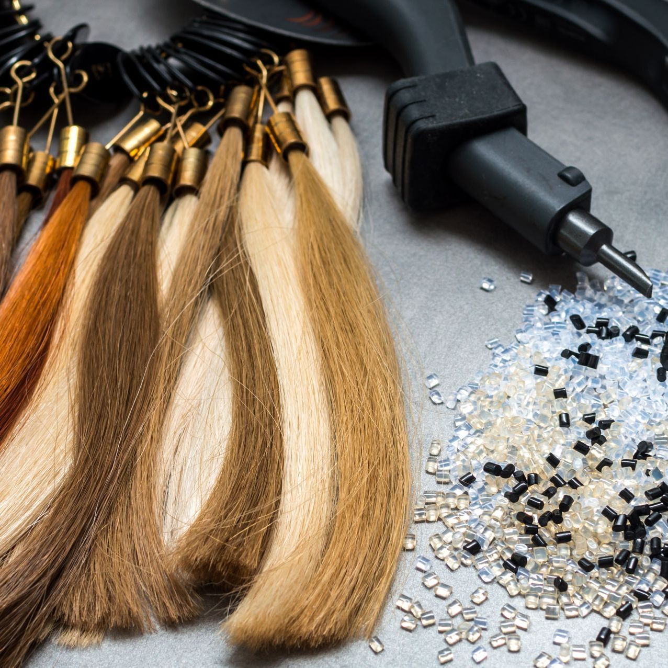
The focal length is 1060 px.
Q1. Test: the gold ferrule near <160, 166> width greater than 2 cm?
A1. no

Q2. How far into the scene is the gold metal tube tip near <92, 164>, counting from the camera? Report lengths in centimetres.
A2. 28.3 cm

Q3. How wide should I open the fingers to get around the gold metal tube tip near <92, 164>? Report lengths in centimetres.
A3. 0.8 cm

Q4. Need the closer of the metal hook near <63, 72> and the metal tool tip near <624, 268> to the camera.
A4. the metal tool tip

Q5. For a two-finger grasp, how wide is the metal nozzle? Report lengths in centimetres.
A5. 1.0 cm

Q6. What's the actual width across the metal tool tip near <624, 268>? Report lengths in centimetres.
A6. 0.5 cm

Q7. Compute the real length of the metal hook near <63, 72>. Report lengths in centimetres.
A7. 2.5 cm

